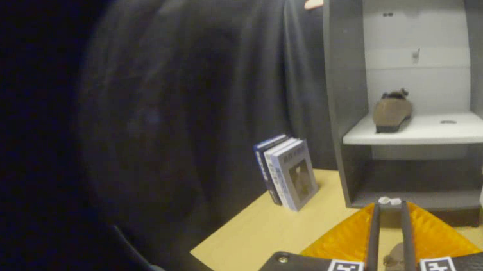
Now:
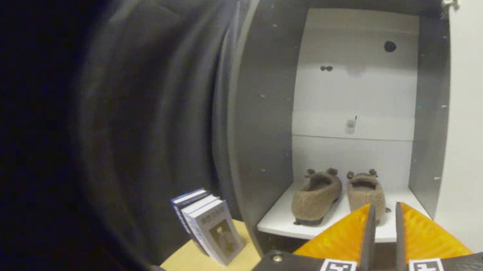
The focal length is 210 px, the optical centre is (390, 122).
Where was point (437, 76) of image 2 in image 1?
[480, 13]
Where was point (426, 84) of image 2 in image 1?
[474, 20]
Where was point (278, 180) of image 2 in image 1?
[358, 105]
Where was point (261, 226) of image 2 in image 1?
[347, 135]
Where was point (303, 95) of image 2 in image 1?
[372, 39]
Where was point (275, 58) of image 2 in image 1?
[346, 8]
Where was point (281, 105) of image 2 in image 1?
[356, 45]
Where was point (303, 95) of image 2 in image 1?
[371, 39]
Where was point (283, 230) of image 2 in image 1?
[367, 134]
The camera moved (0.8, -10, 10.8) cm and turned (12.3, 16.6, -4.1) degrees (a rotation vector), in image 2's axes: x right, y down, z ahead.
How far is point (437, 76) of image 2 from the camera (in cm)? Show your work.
Same point in image 1: (480, 13)
Lens distortion: too large to triangulate
Depth by eye ~ 43.1 cm
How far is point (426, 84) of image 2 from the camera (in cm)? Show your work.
Same point in image 1: (474, 20)
Lens distortion: too large to triangulate
Depth by eye ~ 49.9 cm
